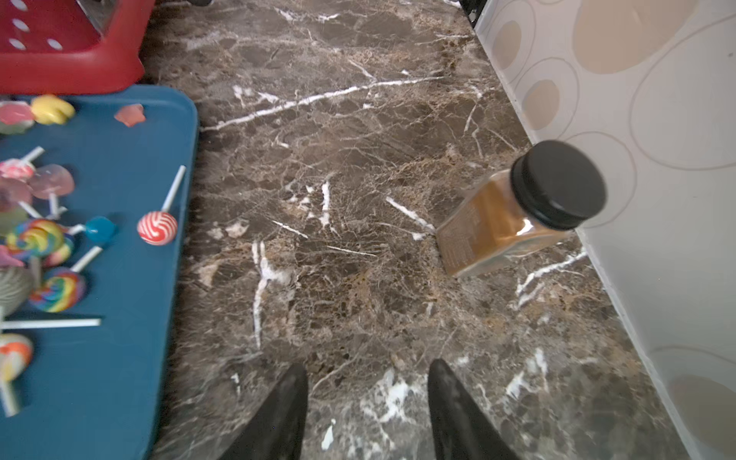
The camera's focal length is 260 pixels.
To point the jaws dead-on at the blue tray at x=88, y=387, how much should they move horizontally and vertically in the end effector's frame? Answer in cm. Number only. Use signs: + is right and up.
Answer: (-15.7, -5.1)
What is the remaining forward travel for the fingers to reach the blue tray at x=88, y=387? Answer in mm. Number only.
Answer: 28
